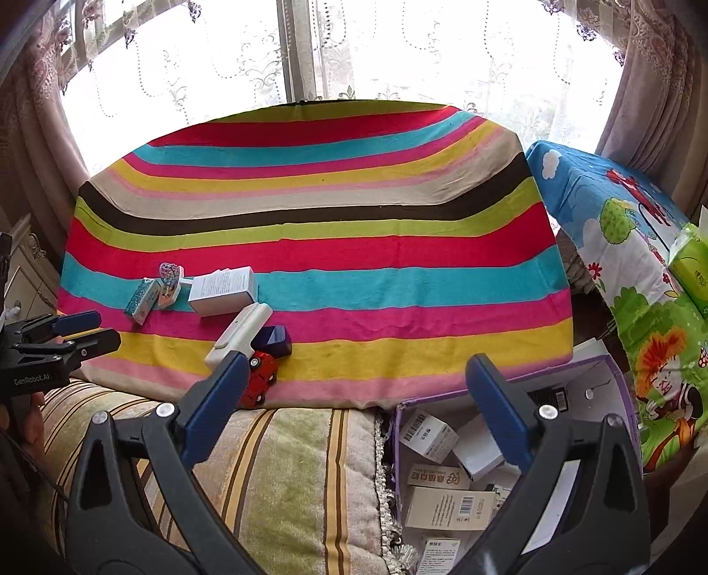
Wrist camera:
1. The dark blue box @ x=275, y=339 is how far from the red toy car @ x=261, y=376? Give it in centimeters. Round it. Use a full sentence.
The distance of the red toy car @ x=261, y=376 from the dark blue box @ x=275, y=339 is about 4 centimetres.
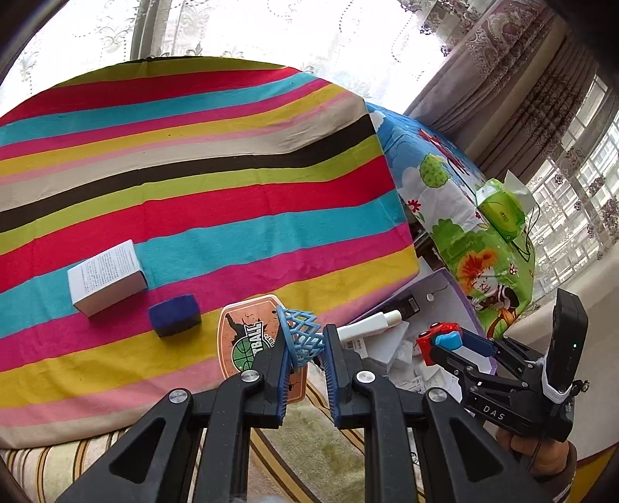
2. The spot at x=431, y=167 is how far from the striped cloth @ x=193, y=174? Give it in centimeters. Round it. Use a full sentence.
The distance of the striped cloth @ x=193, y=174 from the spot at x=431, y=167 is about 50 centimetres.
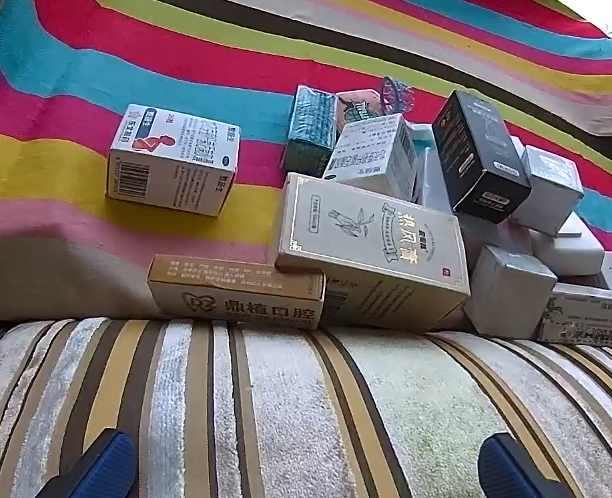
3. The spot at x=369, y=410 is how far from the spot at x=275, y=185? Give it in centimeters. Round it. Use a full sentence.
The distance of the spot at x=275, y=185 from the spot at x=369, y=410 is about 17 centimetres.
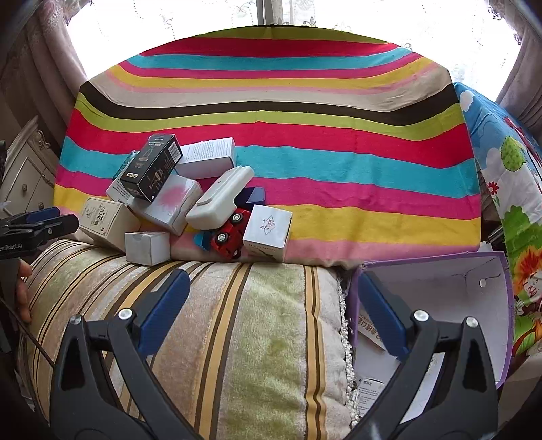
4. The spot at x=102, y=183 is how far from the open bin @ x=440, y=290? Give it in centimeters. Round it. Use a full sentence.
The distance of the open bin @ x=440, y=290 from the spot at x=102, y=183 is about 62 centimetres.
